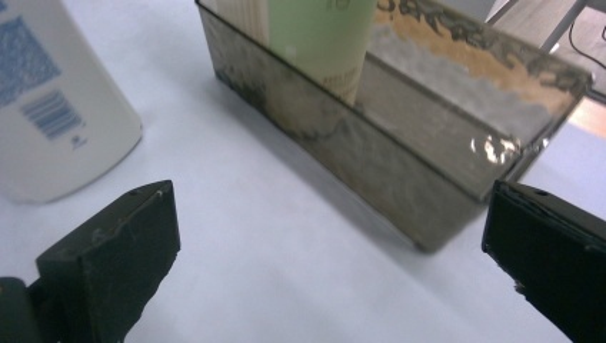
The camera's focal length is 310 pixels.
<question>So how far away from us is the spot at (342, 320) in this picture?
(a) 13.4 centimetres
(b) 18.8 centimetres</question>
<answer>(b)</answer>
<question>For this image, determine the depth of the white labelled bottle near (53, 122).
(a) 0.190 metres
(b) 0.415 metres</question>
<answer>(a)</answer>
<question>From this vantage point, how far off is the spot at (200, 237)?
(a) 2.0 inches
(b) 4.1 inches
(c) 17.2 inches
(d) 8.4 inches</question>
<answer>(d)</answer>
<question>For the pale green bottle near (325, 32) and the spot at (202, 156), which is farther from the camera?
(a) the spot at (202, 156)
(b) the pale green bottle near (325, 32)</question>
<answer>(a)</answer>
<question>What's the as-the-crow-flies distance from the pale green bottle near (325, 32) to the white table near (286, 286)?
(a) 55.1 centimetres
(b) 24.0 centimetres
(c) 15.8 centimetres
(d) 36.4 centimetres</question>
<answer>(c)</answer>
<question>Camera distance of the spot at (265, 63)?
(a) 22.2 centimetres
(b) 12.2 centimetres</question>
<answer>(a)</answer>
